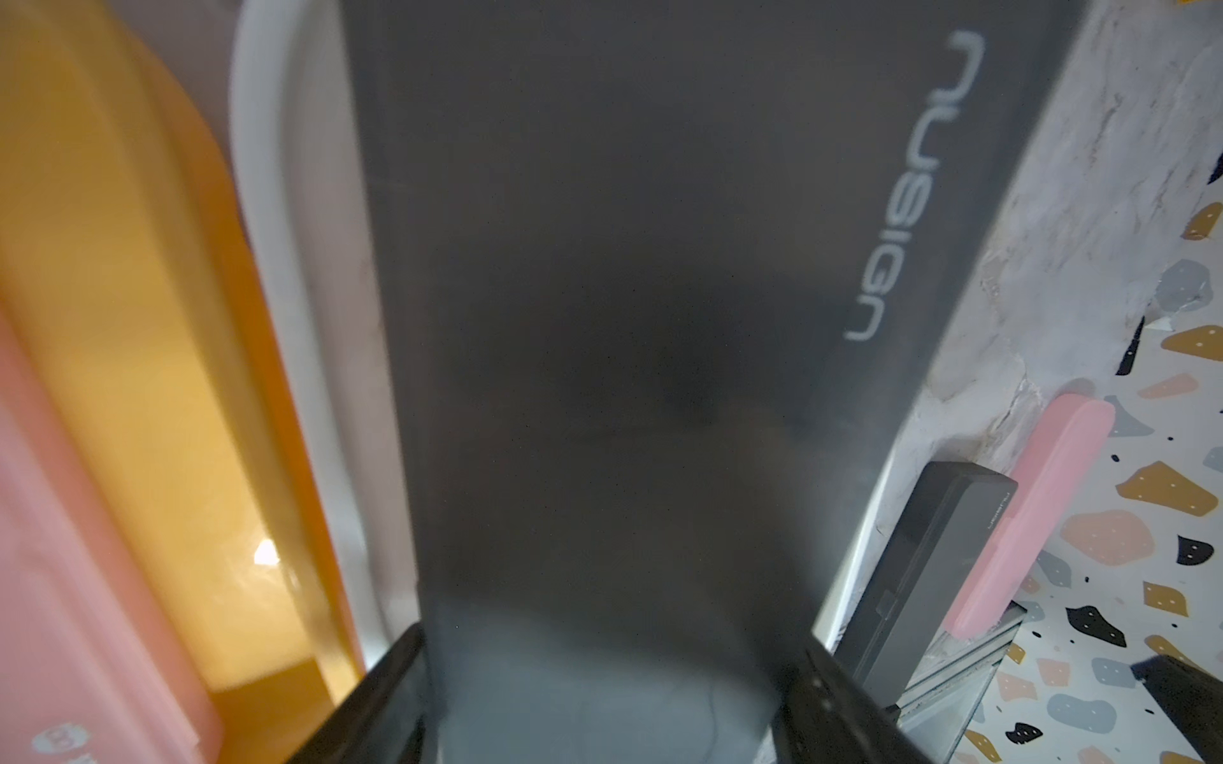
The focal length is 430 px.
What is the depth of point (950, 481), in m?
0.272
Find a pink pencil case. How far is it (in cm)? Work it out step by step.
Location: (1064, 447)
Opposite edges: (958, 638), (1090, 398)
Size in pixels = √((1090 - 958)² + (638 - 398)²) = 274 px
True size ≈ 21.3 cm
Depth = focal length · true size / size in pixels = 430 · 21.3 / 274 = 33.4 cm
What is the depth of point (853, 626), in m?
0.320
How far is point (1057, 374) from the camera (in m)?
0.313
